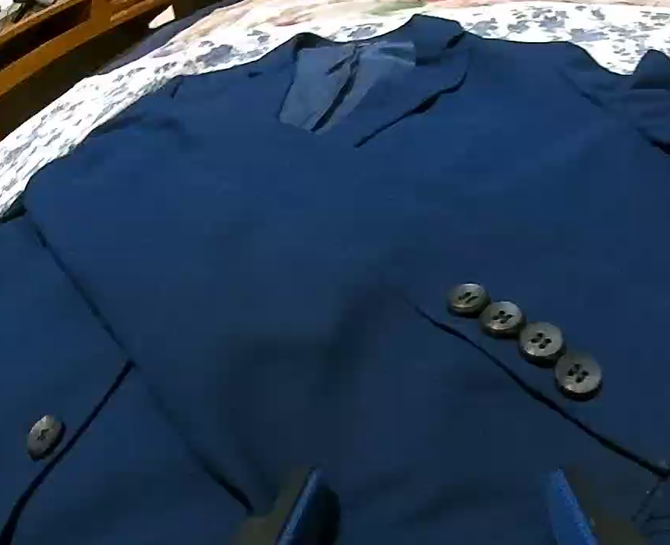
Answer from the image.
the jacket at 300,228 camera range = 0.197 m
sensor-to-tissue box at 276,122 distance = no tissue box visible
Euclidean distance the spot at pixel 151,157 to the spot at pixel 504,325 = 0.238 m
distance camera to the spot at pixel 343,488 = 0.121 m
